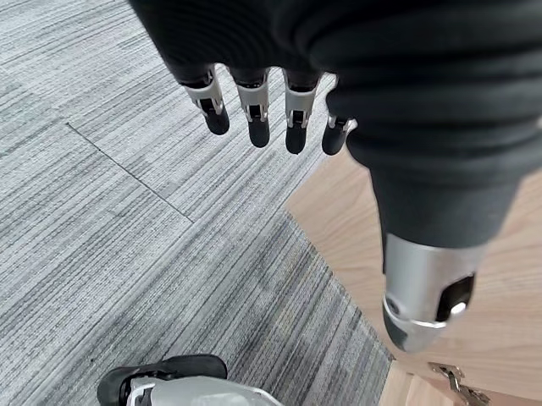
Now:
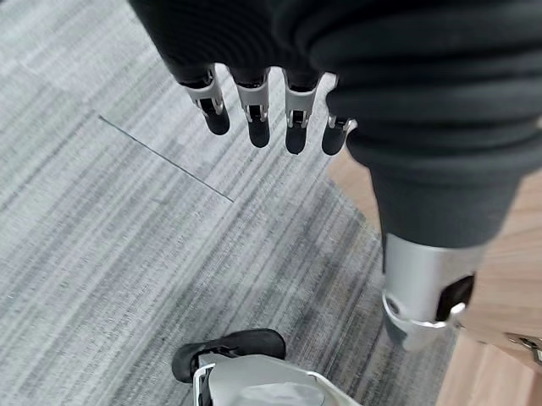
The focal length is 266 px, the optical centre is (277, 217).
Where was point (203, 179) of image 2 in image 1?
[166, 197]
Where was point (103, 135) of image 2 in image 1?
[67, 142]
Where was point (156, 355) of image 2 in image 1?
[80, 378]
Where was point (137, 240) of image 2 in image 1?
[82, 251]
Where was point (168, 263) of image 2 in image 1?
[112, 278]
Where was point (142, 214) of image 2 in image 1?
[94, 224]
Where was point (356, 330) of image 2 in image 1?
[298, 358]
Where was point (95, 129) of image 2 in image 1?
[59, 135]
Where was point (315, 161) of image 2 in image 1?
[276, 195]
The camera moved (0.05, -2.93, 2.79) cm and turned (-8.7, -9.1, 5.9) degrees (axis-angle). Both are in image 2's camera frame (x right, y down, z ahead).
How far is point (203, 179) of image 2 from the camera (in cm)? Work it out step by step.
Same point in image 1: (166, 197)
Lens distortion: small
With the camera's turn undone = (166, 197) rotated by (8.7, 9.1, -5.9) degrees = (208, 167)
Parallax in y = 167 − 179 = -12 px
Pixels from centre = 167 − 217 = -50 px
Depth = (focal length × move down − pixels from centre × move ahead) ÷ parallax = (266 × (-2.93) − (-50) × 2.79) ÷ (-12) = (-779.38 − (-139.5)) ÷ (-12) = -639.88 ÷ (-12) = 53.3 cm
